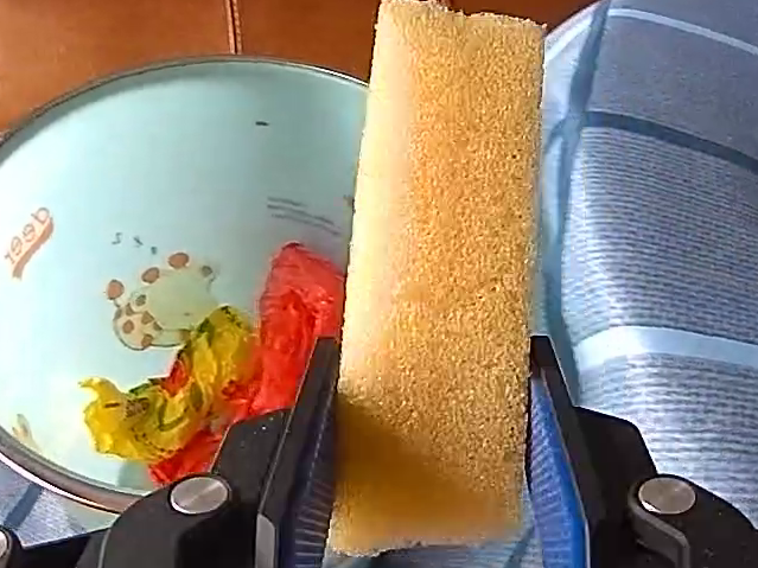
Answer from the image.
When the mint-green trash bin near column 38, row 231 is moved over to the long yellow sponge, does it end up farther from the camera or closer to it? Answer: closer
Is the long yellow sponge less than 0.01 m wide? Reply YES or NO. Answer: NO
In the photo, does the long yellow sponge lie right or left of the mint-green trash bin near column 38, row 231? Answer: right
